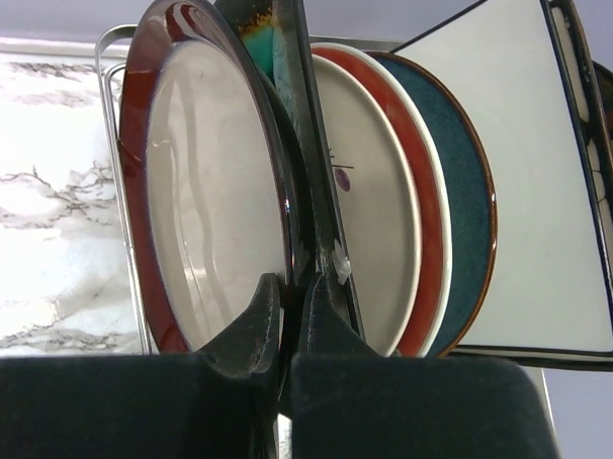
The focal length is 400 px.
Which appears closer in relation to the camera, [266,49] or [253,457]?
[253,457]

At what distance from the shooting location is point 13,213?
29.6 centimetres

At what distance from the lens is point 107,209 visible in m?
0.321

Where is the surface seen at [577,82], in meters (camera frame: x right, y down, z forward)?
(0.149, -0.081, 0.215)

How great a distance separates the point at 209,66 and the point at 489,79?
169 millimetres

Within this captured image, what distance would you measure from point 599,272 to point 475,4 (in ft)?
0.568

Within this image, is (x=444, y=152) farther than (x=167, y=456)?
Yes

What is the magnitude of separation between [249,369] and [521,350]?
9.36 inches

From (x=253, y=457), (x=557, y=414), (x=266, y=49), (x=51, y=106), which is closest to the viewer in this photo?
(x=253, y=457)

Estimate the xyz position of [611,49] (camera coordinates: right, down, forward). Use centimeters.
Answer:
(26.4, -15.7, 33.8)

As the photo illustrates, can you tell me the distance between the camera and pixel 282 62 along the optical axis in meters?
0.146

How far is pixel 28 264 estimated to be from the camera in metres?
0.295

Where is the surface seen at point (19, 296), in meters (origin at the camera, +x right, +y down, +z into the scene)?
(-0.210, 0.049, 0.291)

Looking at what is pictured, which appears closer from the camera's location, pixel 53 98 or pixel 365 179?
pixel 365 179

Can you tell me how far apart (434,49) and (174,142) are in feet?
0.583

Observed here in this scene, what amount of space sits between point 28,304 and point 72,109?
15.6 centimetres

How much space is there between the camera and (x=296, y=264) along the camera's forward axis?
0.126 m

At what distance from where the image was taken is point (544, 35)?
0.709 ft

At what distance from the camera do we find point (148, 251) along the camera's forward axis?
0.893 feet

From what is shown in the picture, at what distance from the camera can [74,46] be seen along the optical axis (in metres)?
0.327

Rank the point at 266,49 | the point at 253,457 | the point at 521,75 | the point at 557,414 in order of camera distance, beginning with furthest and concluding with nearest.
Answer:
the point at 557,414 → the point at 521,75 → the point at 266,49 → the point at 253,457

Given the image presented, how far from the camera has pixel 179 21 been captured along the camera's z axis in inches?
6.71

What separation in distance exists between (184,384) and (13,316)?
1.068 feet
